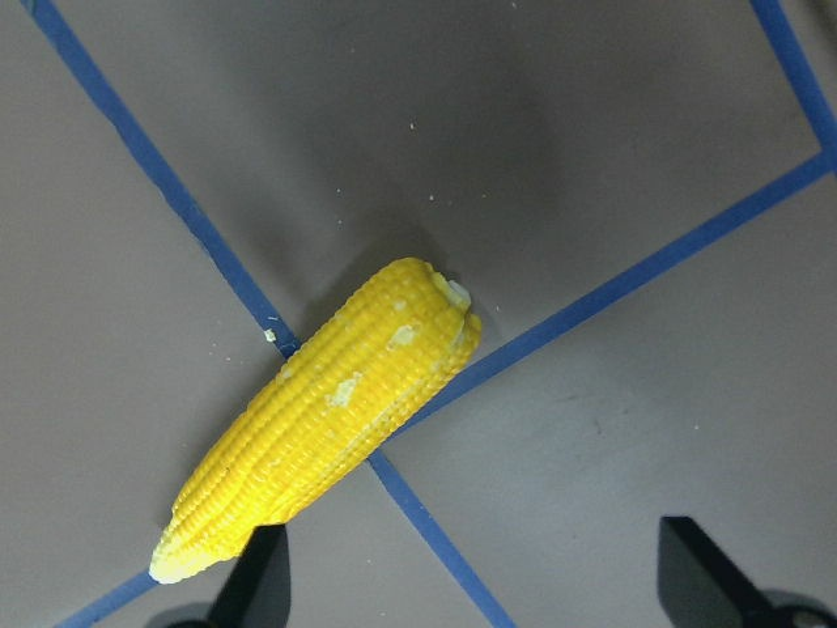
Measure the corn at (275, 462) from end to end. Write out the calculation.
True span ≈ 18.3 cm
Opposite edges: (158, 580), (455, 283)
Span in the image = √((455 - 158)² + (580 - 283)²) = 420 px
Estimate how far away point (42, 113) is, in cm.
24.6
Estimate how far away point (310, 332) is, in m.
0.270
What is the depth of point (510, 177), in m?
0.254
